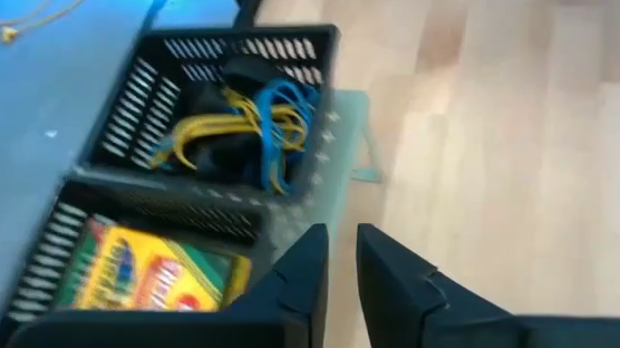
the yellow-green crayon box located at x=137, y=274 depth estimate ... 24 cm.
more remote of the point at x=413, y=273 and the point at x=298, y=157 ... The point at x=298, y=157.
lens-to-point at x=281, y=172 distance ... 25 cm.
